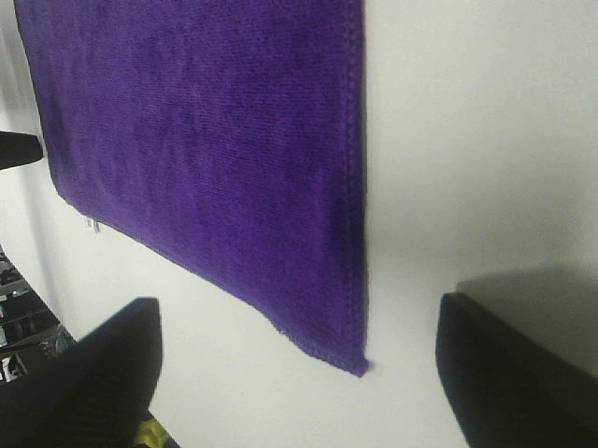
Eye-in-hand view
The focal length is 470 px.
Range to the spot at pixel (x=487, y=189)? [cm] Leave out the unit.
10.2

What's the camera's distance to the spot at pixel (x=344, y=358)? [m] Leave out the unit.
0.152

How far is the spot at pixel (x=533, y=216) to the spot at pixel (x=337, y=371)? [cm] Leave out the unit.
9.1

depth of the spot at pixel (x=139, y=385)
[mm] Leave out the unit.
105

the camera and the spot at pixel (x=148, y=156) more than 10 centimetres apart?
yes

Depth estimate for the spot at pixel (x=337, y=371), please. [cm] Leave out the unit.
16.1

